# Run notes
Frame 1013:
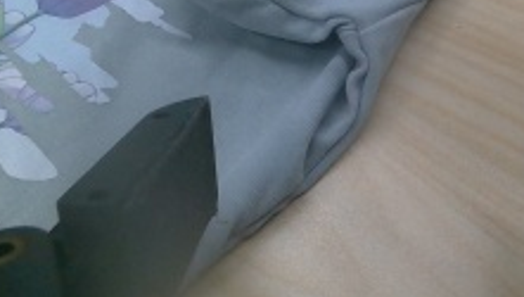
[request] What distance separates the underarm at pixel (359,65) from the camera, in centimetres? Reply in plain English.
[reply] Maybe 13.5 centimeters.
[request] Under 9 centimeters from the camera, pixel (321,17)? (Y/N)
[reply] N
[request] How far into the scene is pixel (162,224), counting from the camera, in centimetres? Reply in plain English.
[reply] Looks like 7.8 centimeters.
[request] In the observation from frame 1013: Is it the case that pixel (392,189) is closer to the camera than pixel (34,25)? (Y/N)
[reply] Y
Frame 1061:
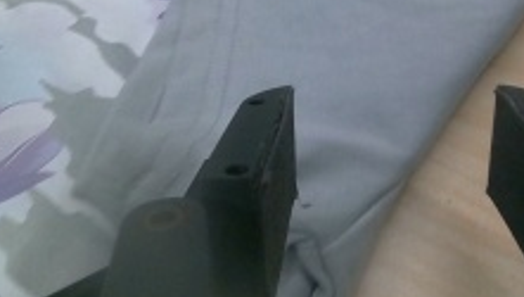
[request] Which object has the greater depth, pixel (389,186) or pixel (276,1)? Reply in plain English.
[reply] Pixel (276,1) is more distant.
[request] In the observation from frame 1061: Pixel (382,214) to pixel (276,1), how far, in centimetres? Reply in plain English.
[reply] It comes to 8.8 centimeters.
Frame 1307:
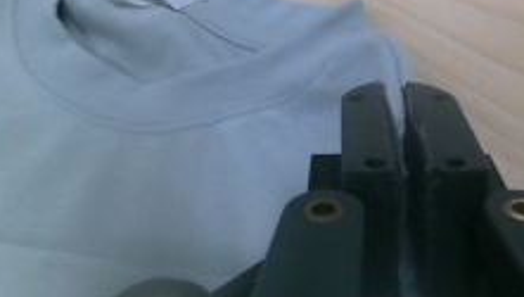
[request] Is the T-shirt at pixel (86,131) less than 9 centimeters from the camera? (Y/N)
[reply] N
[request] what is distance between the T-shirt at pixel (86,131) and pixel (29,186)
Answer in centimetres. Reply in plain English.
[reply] 2.3 centimeters or so.
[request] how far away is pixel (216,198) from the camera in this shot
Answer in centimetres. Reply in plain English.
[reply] About 13.3 centimeters from the camera.
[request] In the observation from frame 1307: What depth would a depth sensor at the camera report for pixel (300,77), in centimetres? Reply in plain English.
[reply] 15.8 centimeters or so.
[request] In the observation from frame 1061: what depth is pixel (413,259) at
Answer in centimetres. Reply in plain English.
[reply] Roughly 12.7 centimeters.
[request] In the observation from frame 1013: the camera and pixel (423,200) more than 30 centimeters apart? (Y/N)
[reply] N
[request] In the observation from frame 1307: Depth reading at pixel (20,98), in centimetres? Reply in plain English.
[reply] Estimated at 18.6 centimeters.
